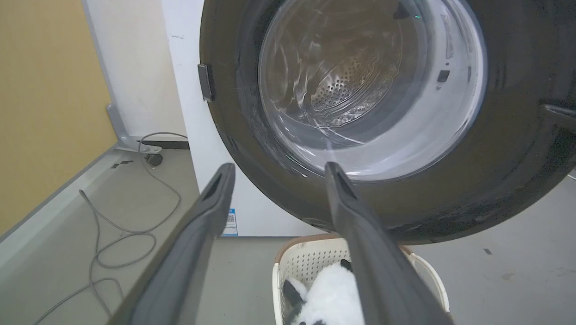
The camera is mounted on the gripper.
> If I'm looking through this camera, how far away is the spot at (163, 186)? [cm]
About 87 centimetres.
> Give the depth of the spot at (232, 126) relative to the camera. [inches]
Somewhere near 16 inches.
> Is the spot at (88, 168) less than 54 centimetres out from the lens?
no
